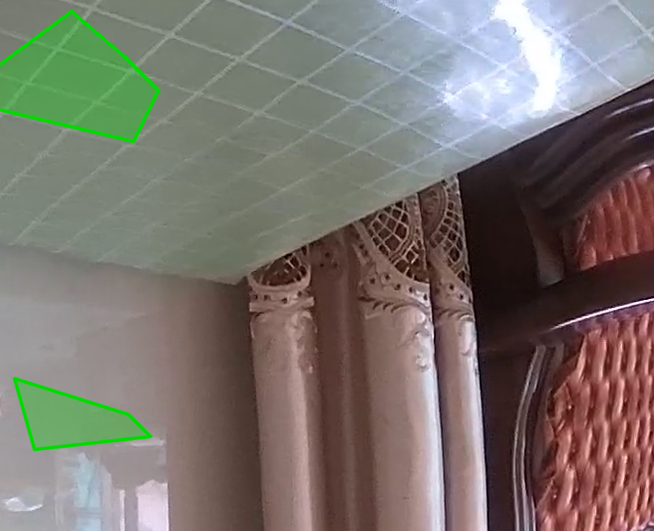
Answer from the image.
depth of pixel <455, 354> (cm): 66.9
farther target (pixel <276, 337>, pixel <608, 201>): pixel <608, 201>
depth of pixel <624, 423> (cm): 91.5
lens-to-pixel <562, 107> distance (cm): 39.0
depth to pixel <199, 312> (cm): 69.3
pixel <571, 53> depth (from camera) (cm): 34.0
